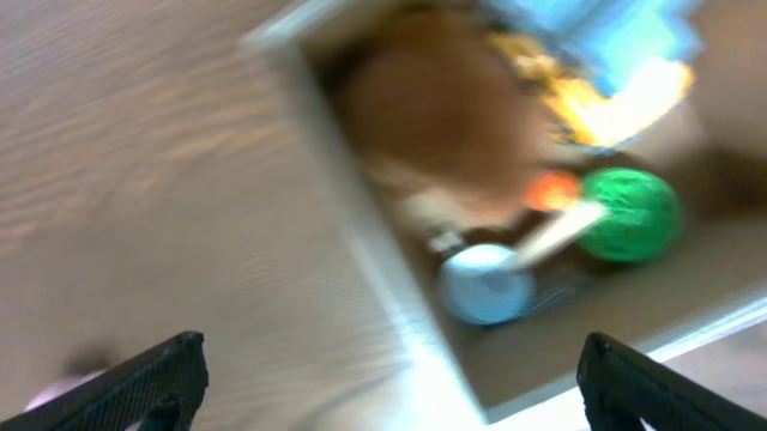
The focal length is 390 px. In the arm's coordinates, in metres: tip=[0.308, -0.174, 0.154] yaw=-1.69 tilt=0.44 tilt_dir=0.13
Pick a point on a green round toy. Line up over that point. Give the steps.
Green round toy: at (635, 234)
Going straight down, the gripper lands at: (400, 297)
Gap right in the picture ≈ 0.131 m
Gap up in the picture ≈ 0.020 m
Picture right, in the arm's axes = (cos(yaw), sin(yaw)) = (cos(-1.69), sin(-1.69)) = (-0.119, -0.993)
Picture up, in the arm's axes = (-sin(yaw), cos(yaw)) = (0.993, -0.119)
Move = gap right × picture right + gap up × picture up = 0.131 × (-0.119, -0.993) + 0.020 × (0.993, -0.119) = (0.004, -0.132) m
Target = tip + move = (0.308, -0.174) + (0.004, -0.132) = (0.312, -0.306) m
Length of the move = √(0.004² + (-0.132)²) = 0.132 m
Lined up already (within 0.02 m)? 0.132 ≥ 0.02, so no
